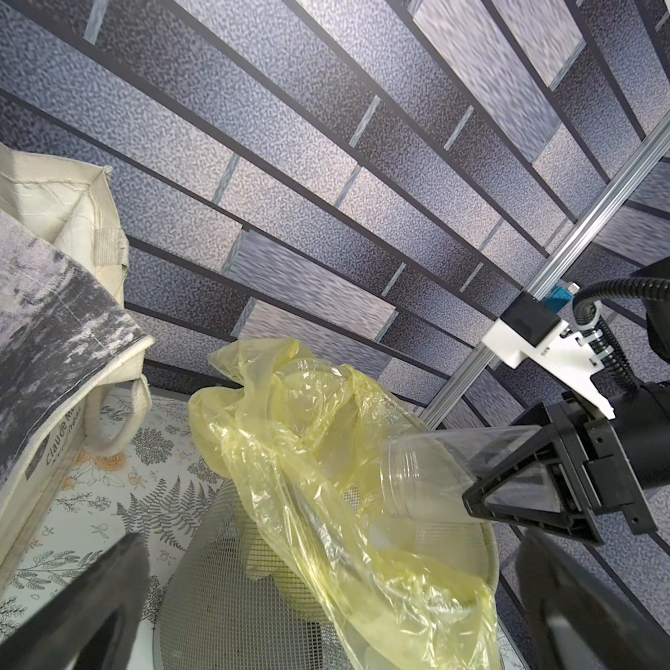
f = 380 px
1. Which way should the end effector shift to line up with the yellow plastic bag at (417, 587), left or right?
Right.
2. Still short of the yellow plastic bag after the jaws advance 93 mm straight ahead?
No.
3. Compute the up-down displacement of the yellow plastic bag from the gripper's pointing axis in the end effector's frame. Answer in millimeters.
134 mm down.
